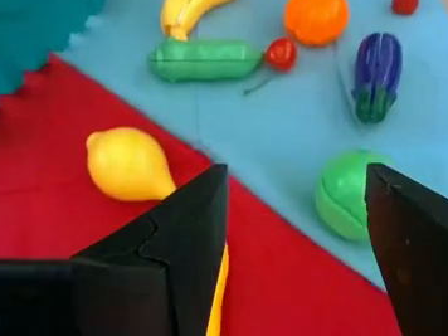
Question: Compare the lemon and the green pepper: which is nearer the fingertips?
Answer: The green pepper.

